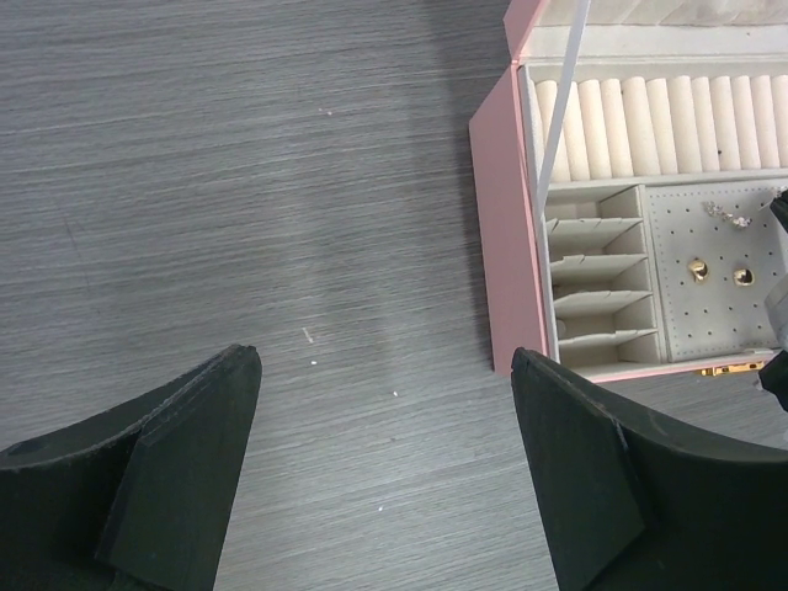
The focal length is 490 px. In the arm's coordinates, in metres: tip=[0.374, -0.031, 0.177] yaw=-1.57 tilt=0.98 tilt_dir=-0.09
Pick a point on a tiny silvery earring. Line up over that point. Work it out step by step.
Tiny silvery earring: at (743, 276)
Spot straight below the gripper: (353, 351)
Error right in the picture ≈ 0.210 m
Error up in the picture ≈ 0.041 m
Picture right, in the arm's axes = (cos(yaw), sin(yaw)) = (cos(-1.57), sin(-1.57)) = (0.001, -1.000)
Picture up, in the arm's axes = (-sin(yaw), cos(yaw)) = (1.000, 0.001)
Move = error right × picture right + error up × picture up = 0.210 × (0.001, -1.000) + 0.041 × (1.000, 0.001) = (0.041, -0.210) m
New position = tip + move = (0.374, -0.031) + (0.041, -0.210) = (0.415, -0.241) m
Distance to move = √(0.041² + (-0.210)²) = 0.214 m
Lined up before moving (within 0.02 m)? 0.214 ≥ 0.02, so no
